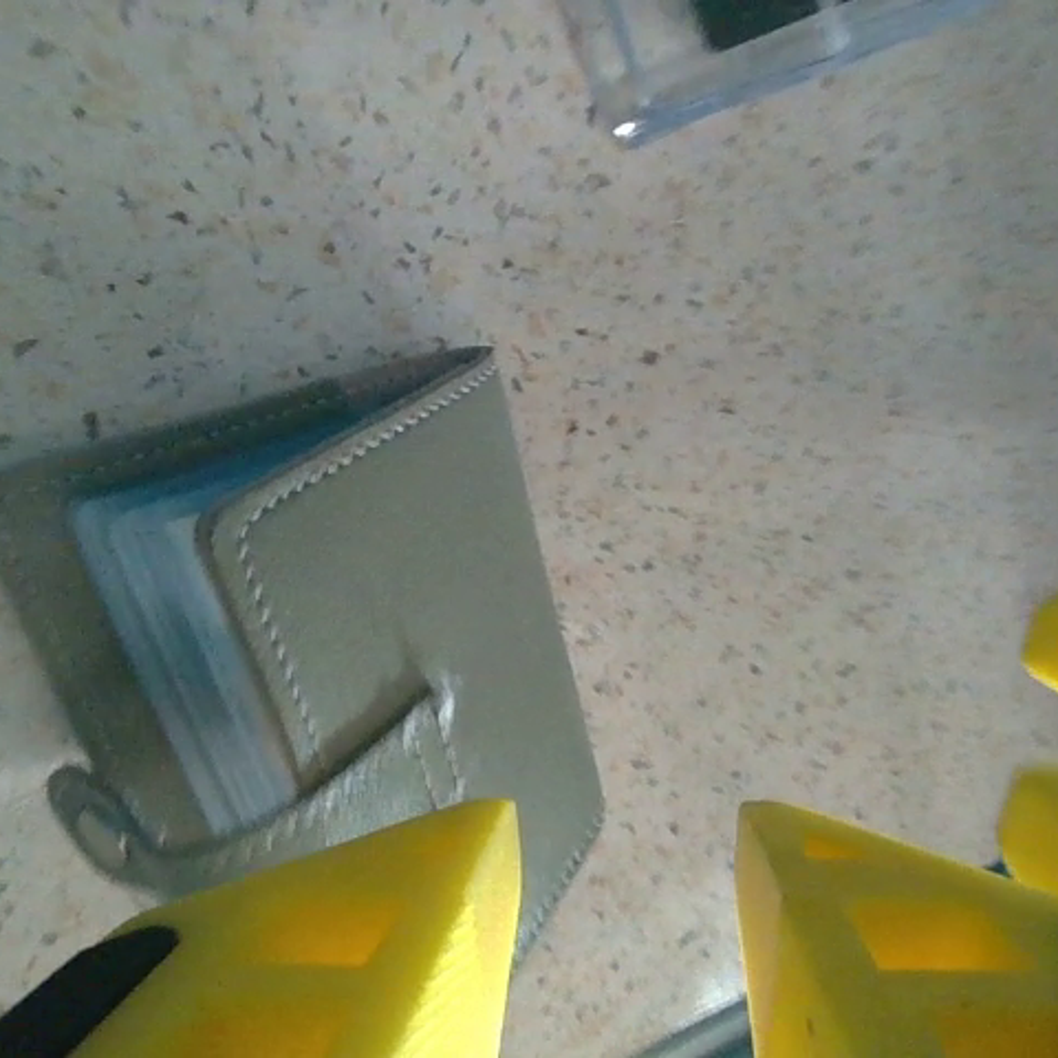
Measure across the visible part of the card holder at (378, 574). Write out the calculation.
Actual span ≈ 8.5 cm
Edges: (84, 751), (558, 629)
Span in the image = √((558 − 84)² + (751 − 629)²) = 489 px
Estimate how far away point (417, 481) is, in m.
0.13
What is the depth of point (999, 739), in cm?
28.8
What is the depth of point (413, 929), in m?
0.06
